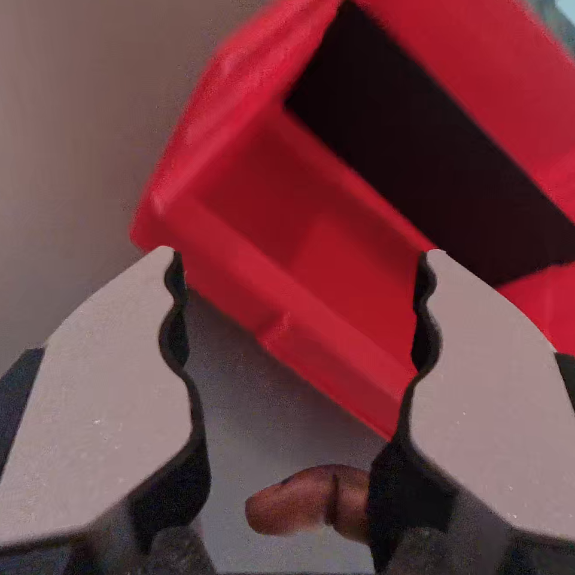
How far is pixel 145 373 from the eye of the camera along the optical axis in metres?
0.086

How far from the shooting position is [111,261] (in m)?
0.204

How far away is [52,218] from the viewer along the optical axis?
0.198 m

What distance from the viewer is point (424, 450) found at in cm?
7.1

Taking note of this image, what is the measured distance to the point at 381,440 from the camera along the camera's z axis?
0.237 m

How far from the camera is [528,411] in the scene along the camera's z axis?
0.078 m

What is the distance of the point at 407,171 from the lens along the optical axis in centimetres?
28.3

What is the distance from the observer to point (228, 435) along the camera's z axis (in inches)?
7.78

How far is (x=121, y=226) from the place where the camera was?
0.697ft
